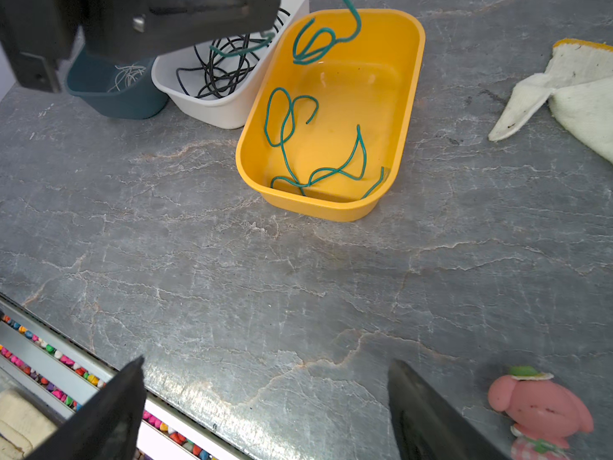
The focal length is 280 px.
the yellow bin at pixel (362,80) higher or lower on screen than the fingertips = higher
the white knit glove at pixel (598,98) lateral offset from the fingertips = right: 32.4 cm
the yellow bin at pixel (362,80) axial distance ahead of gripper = 34.8 cm
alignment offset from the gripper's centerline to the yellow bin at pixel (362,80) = right: 13.5 cm and up: 6.8 cm
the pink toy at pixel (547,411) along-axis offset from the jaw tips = 5.1 cm
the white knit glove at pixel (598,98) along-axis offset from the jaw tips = 22.4 cm
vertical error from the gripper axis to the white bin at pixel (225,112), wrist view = up: 3.6 cm
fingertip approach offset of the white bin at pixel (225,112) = 31.4 cm
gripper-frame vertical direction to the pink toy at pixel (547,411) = down
